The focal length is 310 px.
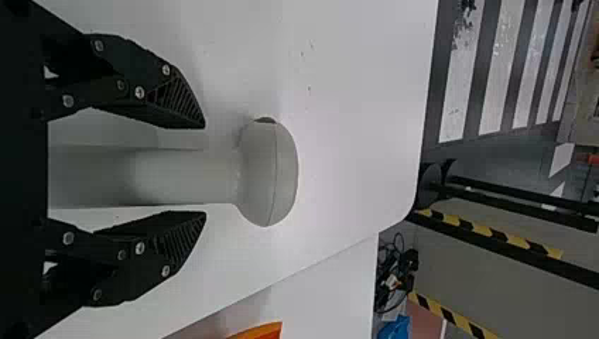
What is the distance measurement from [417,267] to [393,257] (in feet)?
0.995

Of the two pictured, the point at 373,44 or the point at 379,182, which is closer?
the point at 373,44

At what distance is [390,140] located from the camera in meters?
0.373

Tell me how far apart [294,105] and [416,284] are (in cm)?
228.5

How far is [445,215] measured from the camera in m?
2.036

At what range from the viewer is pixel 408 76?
372 mm

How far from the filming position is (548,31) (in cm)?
331.7

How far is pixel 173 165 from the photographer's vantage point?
0.511ft

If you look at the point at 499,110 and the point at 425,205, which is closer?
the point at 425,205

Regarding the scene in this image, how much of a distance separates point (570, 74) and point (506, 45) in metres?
2.825

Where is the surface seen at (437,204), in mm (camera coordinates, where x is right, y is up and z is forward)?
(943, -255, 2172)

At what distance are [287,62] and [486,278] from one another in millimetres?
2113

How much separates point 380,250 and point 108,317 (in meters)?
1.851

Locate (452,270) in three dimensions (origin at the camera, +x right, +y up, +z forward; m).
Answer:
(0.979, -0.676, 2.013)

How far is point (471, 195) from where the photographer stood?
1.867 meters

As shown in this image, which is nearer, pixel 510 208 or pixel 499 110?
pixel 510 208

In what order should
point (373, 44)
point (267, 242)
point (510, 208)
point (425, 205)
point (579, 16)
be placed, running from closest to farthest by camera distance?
point (267, 242)
point (373, 44)
point (510, 208)
point (425, 205)
point (579, 16)

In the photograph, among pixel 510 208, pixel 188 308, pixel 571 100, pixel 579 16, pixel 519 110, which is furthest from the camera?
pixel 571 100

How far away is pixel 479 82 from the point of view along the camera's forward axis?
2377 millimetres

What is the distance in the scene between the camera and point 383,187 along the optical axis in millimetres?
384

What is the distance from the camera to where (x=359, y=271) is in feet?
1.511

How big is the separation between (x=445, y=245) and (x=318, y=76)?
82.13 inches

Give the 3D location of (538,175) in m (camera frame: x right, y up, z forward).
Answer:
(3.558, -0.116, 4.611)
